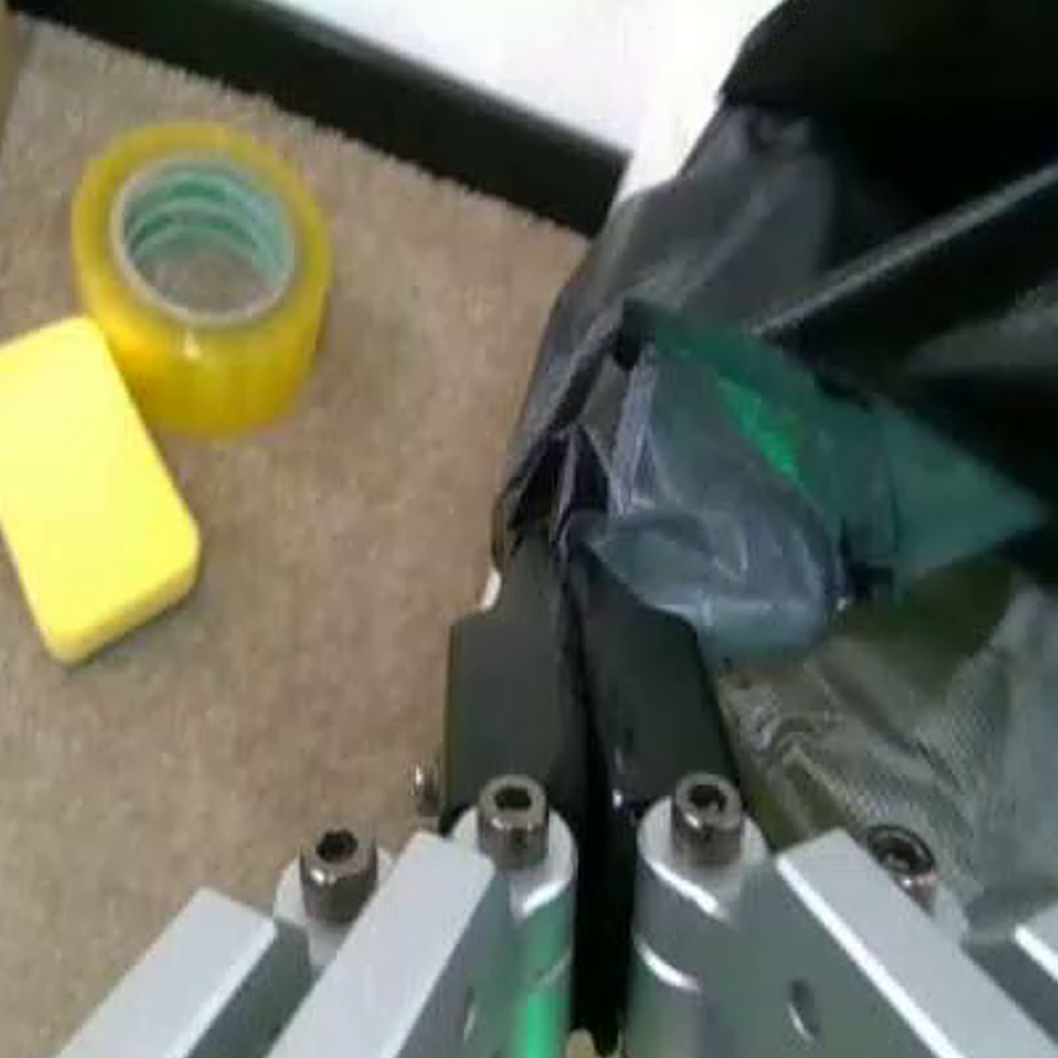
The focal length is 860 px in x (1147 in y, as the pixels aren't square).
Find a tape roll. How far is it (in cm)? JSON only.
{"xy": [210, 346], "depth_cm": 39.9}
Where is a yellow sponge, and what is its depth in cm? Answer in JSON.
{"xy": [99, 531], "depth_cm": 36.1}
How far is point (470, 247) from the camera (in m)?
0.53
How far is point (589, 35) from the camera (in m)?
0.48
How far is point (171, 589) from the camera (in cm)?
37.1
